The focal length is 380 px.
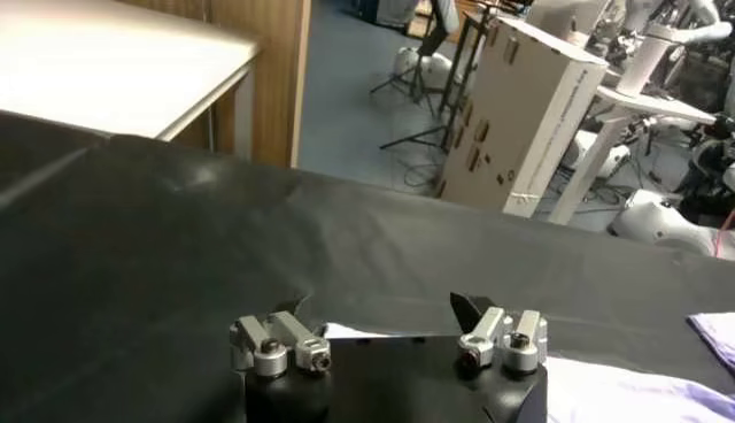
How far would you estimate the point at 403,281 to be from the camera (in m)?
0.33

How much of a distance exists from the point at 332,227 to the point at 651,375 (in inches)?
11.43

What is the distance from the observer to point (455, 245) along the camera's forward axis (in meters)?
0.38

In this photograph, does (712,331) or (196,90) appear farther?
(196,90)

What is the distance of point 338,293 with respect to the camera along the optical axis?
30.1 cm

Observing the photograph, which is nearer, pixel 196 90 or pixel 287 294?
pixel 287 294

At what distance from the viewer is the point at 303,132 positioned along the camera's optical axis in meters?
2.37

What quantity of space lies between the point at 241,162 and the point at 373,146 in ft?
6.62

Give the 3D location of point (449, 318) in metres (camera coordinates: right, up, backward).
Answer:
(0.065, -0.085, -0.303)

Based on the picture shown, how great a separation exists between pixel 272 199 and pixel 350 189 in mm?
88

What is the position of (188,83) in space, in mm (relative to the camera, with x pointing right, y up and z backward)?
(-285, 205, -595)

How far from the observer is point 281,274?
0.30 m

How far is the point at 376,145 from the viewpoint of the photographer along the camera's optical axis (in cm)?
241.6

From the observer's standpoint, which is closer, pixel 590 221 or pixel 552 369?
pixel 552 369

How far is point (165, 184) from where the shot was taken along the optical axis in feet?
1.20

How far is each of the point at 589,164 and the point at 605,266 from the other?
1.13 metres

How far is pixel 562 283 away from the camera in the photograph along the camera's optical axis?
365 mm

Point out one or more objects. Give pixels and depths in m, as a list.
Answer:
- shirt (620, 391): 0.277 m
